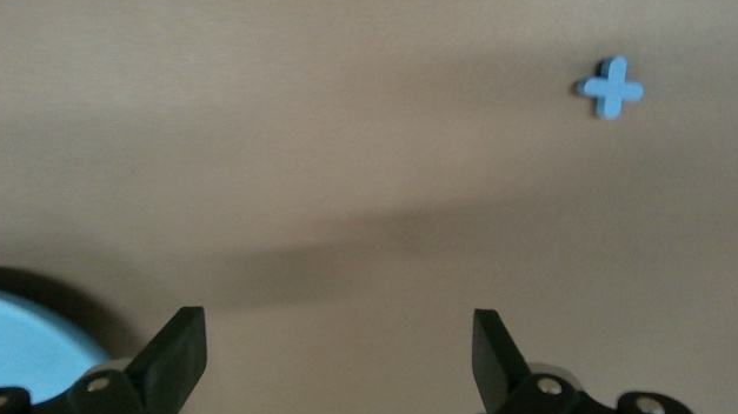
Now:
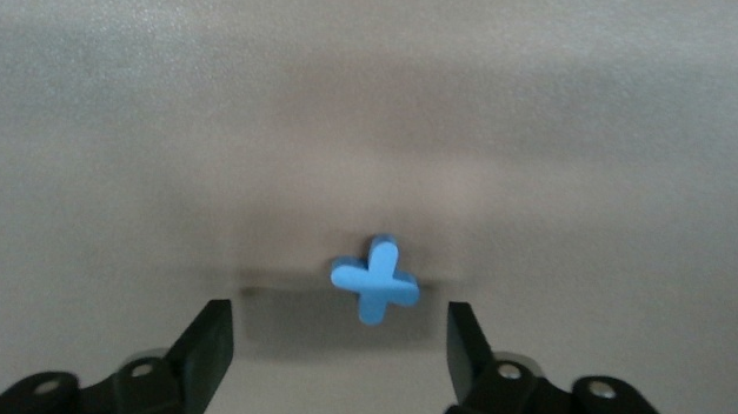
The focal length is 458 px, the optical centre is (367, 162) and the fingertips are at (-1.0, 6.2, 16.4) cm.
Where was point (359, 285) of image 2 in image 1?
[603, 91]
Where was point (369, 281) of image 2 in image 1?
[609, 87]
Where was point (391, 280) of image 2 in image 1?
[623, 84]
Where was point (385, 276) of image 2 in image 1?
[619, 82]
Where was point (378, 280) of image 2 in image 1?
[615, 85]
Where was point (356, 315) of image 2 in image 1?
[596, 115]
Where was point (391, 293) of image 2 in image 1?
[624, 93]
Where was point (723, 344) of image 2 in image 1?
out of view
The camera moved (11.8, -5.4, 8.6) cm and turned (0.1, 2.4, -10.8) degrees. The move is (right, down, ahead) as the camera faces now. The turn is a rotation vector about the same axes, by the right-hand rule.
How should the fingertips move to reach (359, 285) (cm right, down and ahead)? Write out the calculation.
In image 1: (603, 91)
Lens distortion: small
Corrected for the turn = (603, 91) rotated by (-0.1, -2.4, 10.8) degrees = (588, 136)
Shift in x = 588 - 359 = 229 px
Pixels from centre = 588 - 367 = 221 px
Depth = (focal length * move right - pixels from centre * move ahead) / shift = (458 * 11.8 - 221 * 8.6) / 229 = (5404.4 - 1900.6) / 229 = 3503.8 / 229 = 15.3 cm
Right of the camera = (x - centre x) * depth / focal length = (359 - 367) * 15.3 / 458 = -0.3 cm
Down from the camera = (y - centre y) * depth / focal length = (285 - 162) * 15.3 / 458 = 4.1 cm
Offset = (right, down, depth) - fingertips = (-0.3, 4.1, 15.3) - (-1.0, 6.2, 16.4) = (0.7, -2.1, -1.1) cm
If I closed now, would that point be between the fingertips? no
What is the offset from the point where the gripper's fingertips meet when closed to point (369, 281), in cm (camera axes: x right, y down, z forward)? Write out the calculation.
In image 1: (609, 87)
Lens distortion: small
Corrected for the turn = (609, 87) rotated by (-0.1, -2.4, 10.8) degrees = (594, 133)
Shift in x = 594 - 369 = 225 px
Pixels from centre = 594 - 367 = 227 px
Depth = (focal length * move right - pixels from centre * move ahead) / shift = (458 * 11.8 - 227 * 8.6) / 225 = (5404.4 - 1952.2) / 225 = 3452.2 / 225 = 15.3 cm
Right of the camera = (x - centre x) * depth / focal length = (369 - 367) * 15.3 / 458 = 0.1 cm
Down from the camera = (y - centre y) * depth / focal length = (281 - 162) * 15.3 / 458 = 4.0 cm
Offset = (right, down, depth) - fingertips = (0.1, 4.0, 15.3) - (-1.0, 6.2, 16.4) = (1.1, -2.2, -1.1) cm
If I closed now, would that point be between the fingertips? no
